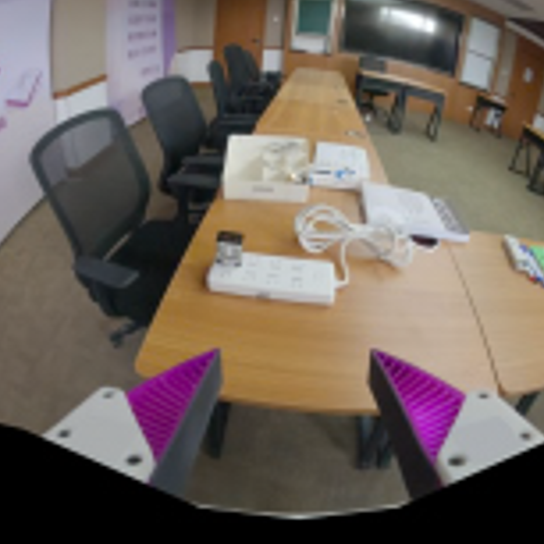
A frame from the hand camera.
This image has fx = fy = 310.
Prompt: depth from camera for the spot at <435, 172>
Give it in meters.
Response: 2.804 m

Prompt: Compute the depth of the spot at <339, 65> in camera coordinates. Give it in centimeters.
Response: 459.2 cm

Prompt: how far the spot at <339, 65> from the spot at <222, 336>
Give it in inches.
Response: 225.1 in

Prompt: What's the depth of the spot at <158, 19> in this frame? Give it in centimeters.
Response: 289.5 cm

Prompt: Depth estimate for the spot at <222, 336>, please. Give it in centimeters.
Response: 47.6 cm

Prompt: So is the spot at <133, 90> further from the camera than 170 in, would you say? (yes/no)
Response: no

